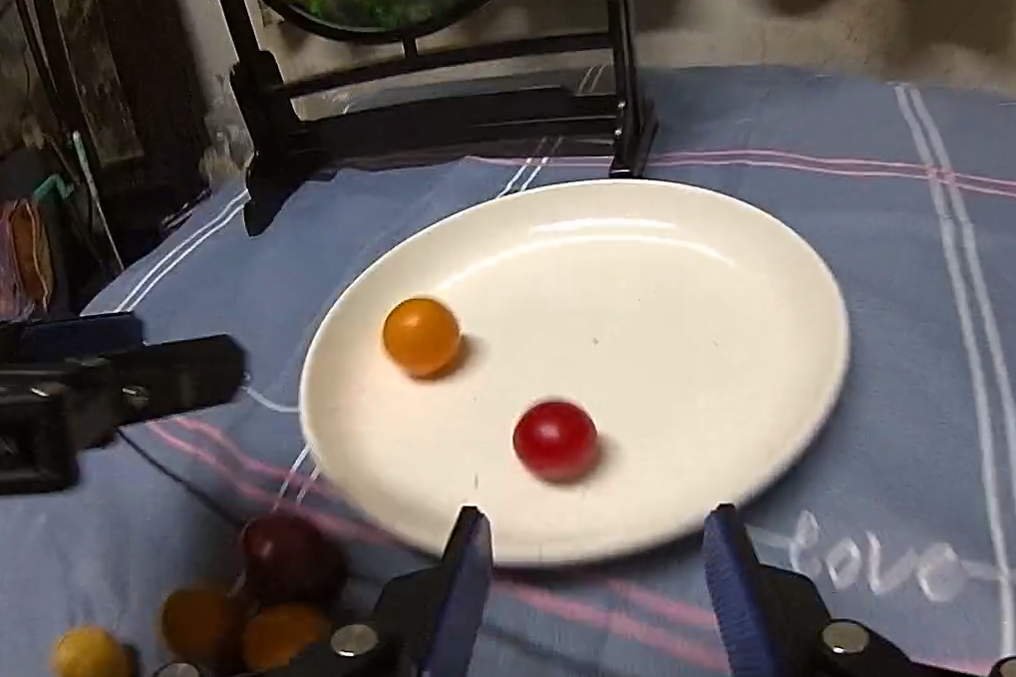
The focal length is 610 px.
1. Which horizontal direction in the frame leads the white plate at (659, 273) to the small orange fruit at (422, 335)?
Left.
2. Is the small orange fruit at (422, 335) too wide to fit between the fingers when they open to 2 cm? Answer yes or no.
Yes.
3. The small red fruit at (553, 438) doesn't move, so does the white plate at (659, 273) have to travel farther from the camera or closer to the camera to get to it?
Closer.
